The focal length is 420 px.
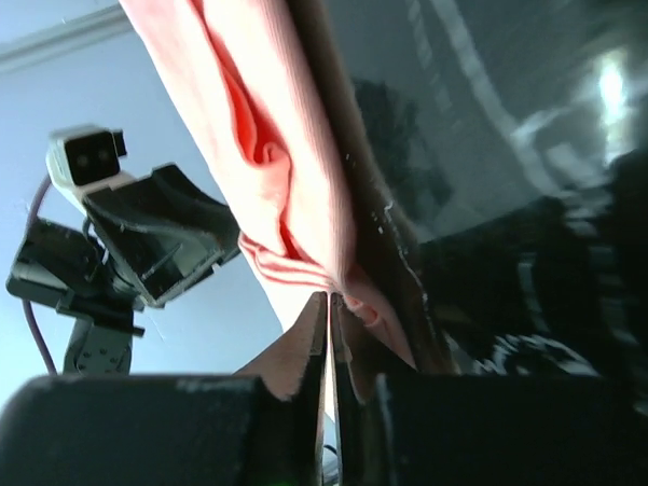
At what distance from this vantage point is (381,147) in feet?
0.275

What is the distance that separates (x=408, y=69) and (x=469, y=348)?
5.8cm

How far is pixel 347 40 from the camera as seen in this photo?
77 mm

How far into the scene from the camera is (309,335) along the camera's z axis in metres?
0.100

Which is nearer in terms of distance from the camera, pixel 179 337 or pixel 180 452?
pixel 180 452

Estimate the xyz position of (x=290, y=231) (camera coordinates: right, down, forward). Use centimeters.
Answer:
(-1.2, -0.4, 15.8)

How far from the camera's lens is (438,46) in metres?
0.054

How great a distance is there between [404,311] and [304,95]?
63 millimetres

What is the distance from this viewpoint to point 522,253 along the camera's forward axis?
5.7 centimetres

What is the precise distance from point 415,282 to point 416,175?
0.108 feet

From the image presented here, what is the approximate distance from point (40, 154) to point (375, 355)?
2.346 ft

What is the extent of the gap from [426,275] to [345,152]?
0.037 meters

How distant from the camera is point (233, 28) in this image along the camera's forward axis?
116mm

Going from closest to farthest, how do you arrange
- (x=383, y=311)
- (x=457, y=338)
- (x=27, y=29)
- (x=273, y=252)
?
(x=457, y=338), (x=383, y=311), (x=273, y=252), (x=27, y=29)

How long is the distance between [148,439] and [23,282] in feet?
1.393

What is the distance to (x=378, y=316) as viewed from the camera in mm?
126

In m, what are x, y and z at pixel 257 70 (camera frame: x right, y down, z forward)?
(-0.018, -0.048, 0.116)

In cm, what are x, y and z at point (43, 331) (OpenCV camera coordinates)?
(-46.5, 14.7, 70.4)

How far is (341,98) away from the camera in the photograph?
0.303 ft

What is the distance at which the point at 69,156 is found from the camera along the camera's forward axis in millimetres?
330

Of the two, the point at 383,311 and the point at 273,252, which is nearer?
the point at 383,311

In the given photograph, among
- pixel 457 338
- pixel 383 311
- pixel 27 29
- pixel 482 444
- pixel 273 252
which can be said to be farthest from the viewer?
pixel 27 29

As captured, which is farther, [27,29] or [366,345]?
[27,29]
